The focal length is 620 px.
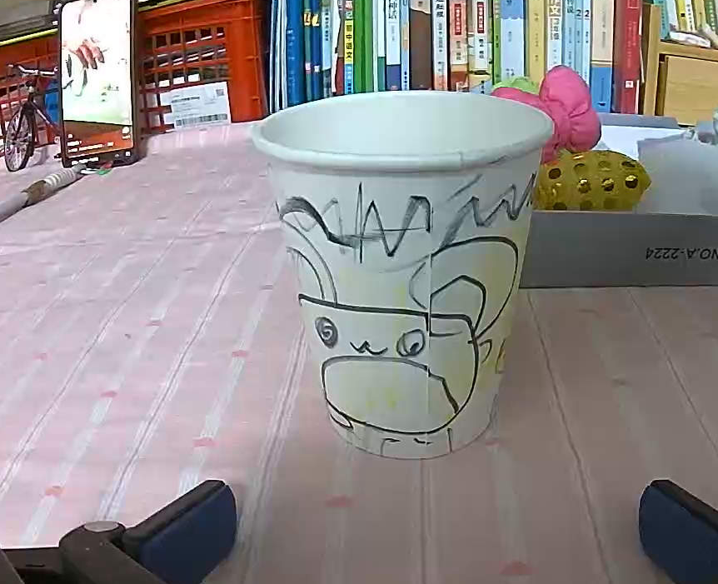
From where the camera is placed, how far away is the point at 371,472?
16.9cm

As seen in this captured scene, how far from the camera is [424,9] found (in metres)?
0.567

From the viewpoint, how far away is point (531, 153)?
0.441 ft

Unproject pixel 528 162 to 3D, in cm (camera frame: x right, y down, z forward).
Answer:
(3.8, -3.0, 13.6)

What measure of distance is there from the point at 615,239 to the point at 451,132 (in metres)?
0.099

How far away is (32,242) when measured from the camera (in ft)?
1.175

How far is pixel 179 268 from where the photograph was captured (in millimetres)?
299

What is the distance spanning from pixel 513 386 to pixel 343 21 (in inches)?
18.45

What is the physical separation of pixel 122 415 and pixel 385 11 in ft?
1.626

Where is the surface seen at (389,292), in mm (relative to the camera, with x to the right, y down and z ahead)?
(7, 0, 144)

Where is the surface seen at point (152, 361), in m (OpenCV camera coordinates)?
(-0.080, 0.025, 0.228)

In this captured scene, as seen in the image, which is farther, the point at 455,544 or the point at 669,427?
the point at 669,427

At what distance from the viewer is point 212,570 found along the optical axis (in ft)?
0.463

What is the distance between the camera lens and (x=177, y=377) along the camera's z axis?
0.710 ft

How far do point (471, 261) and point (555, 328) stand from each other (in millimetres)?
100

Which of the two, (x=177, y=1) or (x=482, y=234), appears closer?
(x=482, y=234)

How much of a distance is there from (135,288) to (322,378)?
148 millimetres

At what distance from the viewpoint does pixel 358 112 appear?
0.185 metres

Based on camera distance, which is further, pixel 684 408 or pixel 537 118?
pixel 684 408

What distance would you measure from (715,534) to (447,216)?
85mm

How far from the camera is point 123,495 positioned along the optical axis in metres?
0.165

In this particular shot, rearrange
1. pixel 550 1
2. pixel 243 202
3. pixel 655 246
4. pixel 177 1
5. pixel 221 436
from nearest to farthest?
pixel 221 436, pixel 655 246, pixel 243 202, pixel 177 1, pixel 550 1

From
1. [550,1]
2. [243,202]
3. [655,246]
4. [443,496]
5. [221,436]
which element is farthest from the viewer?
[550,1]
